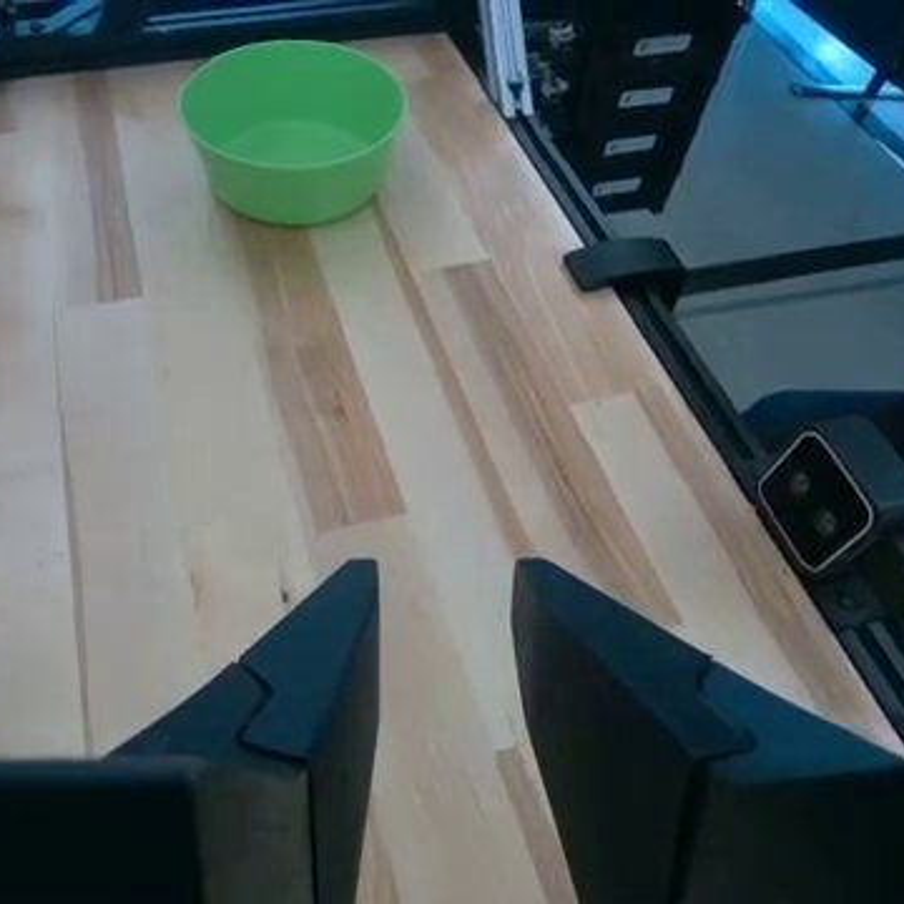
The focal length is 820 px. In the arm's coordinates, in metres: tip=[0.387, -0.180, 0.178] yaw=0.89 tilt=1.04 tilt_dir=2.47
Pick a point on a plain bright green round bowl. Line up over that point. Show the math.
Plain bright green round bowl: at (290, 101)
Where the gripper would land: (417, 900)
Offset right in the picture ≈ -0.064 m
Offset up in the picture ≈ 0.408 m
Picture right, in the arm's axes = (cos(yaw), sin(yaw)) = (cos(0.89), sin(0.89)) = (0.629, 0.777)
Picture up, in the arm's axes = (-sin(yaw), cos(yaw)) = (-0.777, 0.629)
Move = offset right · picture right + offset up · picture up = -0.064 · (0.629, 0.777) + 0.408 · (-0.777, 0.629) = (-0.357, 0.207) m
Target = tip + move = (0.387, -0.180) + (-0.357, 0.207) = (0.030, 0.027) m
Length of the move = √((-0.357)² + 0.207²) = 0.413 m
Lined up already (within 0.02 m)? 0.413 ≥ 0.02, so no
